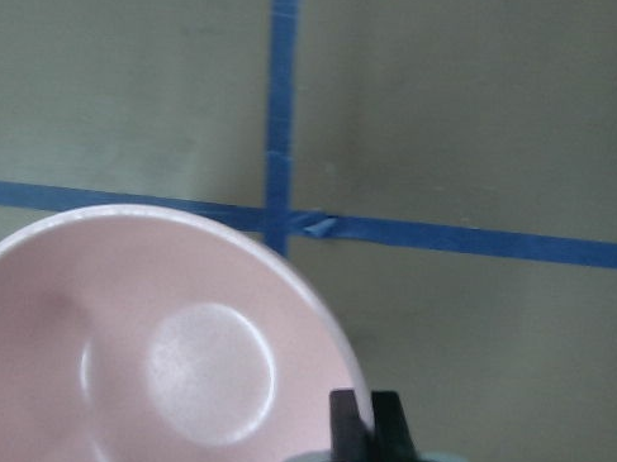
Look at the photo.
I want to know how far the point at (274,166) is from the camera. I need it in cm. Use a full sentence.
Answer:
In this image, the depth of the point at (274,166) is roughly 22.2 cm.
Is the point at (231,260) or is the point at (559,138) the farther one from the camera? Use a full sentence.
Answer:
Between the point at (231,260) and the point at (559,138), the more distant from the lens is the point at (559,138).
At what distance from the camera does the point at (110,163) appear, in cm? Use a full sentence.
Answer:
In camera coordinates, the point at (110,163) has a depth of 22.8 cm.
